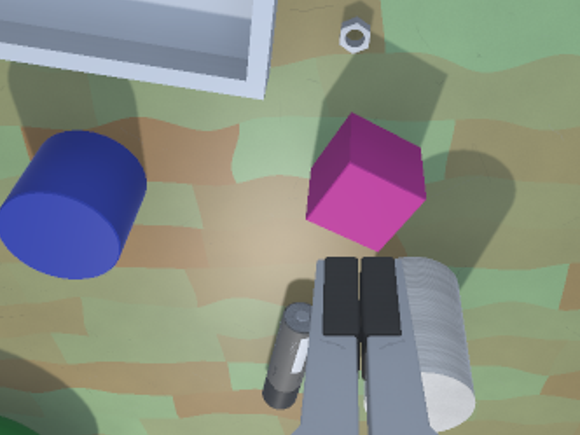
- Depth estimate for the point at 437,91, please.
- 22.3 centimeters.
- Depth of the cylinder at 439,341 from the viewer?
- 24.7 centimeters.
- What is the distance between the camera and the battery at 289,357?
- 30.5 centimeters.
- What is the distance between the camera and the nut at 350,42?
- 21.0 centimeters.
